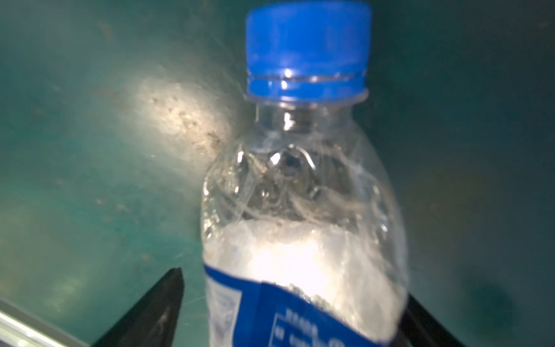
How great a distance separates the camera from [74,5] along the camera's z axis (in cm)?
7.0

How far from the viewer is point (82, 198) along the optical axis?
108mm

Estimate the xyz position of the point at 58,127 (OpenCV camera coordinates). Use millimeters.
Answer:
(-100, -20, 92)

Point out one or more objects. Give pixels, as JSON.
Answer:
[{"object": "blue cap", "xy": [309, 45]}]

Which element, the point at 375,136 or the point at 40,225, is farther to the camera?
the point at 40,225

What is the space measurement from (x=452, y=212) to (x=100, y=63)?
15.2 centimetres

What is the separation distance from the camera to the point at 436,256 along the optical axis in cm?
10.4

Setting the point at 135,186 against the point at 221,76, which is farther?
the point at 135,186

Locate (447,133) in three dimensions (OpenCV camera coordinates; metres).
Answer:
(0.061, -0.014, 0.080)

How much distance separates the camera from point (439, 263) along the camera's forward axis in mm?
106

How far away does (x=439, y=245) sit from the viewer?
10.1 cm

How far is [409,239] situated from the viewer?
10.1 cm

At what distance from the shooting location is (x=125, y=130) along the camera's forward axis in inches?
3.53

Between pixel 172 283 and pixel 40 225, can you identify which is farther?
pixel 40 225

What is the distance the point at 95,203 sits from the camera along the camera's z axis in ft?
0.36

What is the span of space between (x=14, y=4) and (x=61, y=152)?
5.7 cm

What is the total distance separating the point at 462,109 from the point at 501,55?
1.7 centimetres

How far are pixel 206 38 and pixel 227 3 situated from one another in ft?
0.04
